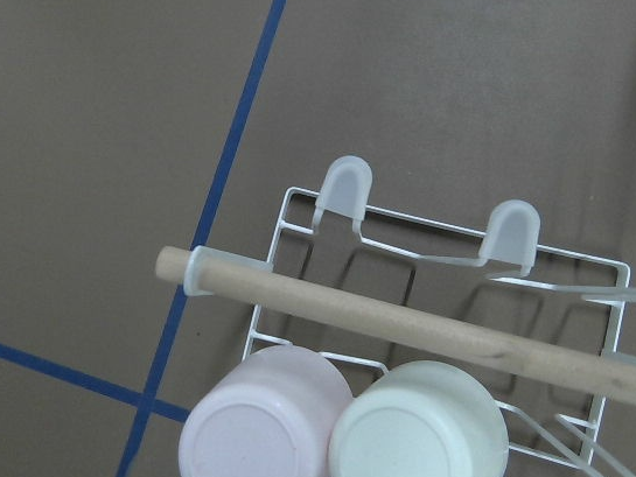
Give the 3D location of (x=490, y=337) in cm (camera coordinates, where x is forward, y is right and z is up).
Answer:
(19.5, 6.2, -3.6)

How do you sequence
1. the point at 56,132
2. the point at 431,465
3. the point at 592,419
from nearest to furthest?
the point at 431,465, the point at 592,419, the point at 56,132

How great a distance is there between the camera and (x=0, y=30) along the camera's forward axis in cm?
41.8

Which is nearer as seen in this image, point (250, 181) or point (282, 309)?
point (282, 309)

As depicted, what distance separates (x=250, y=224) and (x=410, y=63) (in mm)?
162

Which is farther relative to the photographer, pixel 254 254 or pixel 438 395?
pixel 254 254

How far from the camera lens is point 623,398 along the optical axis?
7.44 inches

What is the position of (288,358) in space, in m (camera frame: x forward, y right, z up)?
(0.257, -0.014, -0.057)

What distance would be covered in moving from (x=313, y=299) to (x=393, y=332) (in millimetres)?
32

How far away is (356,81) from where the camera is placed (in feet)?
1.274

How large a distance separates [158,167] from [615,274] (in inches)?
12.76

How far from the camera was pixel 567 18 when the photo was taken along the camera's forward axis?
0.380m

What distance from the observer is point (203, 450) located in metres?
0.214

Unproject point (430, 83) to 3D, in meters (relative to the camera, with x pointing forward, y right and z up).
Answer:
(0.383, 0.079, 0.110)

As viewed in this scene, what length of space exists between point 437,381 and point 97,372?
256mm

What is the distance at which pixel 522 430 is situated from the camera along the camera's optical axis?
0.353 metres

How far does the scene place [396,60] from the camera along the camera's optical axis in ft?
1.271

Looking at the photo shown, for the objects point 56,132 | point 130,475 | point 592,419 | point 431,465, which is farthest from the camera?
point 56,132

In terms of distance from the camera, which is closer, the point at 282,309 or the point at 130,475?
the point at 282,309

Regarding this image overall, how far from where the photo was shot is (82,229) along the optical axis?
395 millimetres

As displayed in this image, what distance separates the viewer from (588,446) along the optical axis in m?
0.346

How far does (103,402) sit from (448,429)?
0.886ft

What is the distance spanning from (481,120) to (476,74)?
3.4 cm
